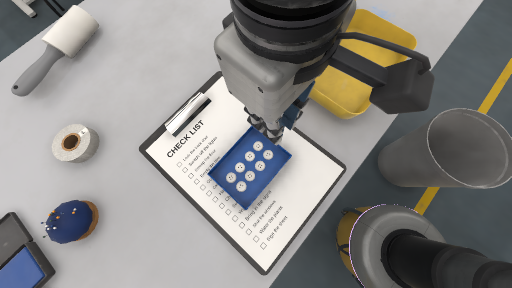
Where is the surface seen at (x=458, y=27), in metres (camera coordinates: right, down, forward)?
(0.432, -0.249, 0.413)

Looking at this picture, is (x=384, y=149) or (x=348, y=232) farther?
(x=384, y=149)

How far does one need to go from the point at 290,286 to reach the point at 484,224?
111.3 cm

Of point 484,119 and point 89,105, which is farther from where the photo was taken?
point 484,119

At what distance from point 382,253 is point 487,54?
1.68m

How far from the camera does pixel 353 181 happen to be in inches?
45.48

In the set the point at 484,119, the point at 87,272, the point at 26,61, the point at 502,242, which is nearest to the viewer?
the point at 87,272

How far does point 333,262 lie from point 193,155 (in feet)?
3.50

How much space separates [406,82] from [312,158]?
24.8 cm

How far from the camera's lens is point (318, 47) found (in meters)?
0.10

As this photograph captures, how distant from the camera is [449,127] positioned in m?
0.93

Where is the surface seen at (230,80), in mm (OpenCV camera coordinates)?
(-18, -45, 138)

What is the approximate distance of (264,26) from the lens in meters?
0.09

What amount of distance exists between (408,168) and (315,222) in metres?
0.87

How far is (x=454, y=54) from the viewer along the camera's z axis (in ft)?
4.47

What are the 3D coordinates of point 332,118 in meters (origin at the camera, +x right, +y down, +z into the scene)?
(0.146, -0.049, 0.370)

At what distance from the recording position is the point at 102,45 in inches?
17.55

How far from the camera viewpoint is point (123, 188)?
35.1 centimetres

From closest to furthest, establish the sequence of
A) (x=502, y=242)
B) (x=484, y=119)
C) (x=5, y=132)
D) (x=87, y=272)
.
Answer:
1. (x=87, y=272)
2. (x=5, y=132)
3. (x=484, y=119)
4. (x=502, y=242)

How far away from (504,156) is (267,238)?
43.11 inches

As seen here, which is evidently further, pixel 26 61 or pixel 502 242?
pixel 502 242

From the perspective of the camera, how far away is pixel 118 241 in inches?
12.86

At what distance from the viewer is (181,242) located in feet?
1.05
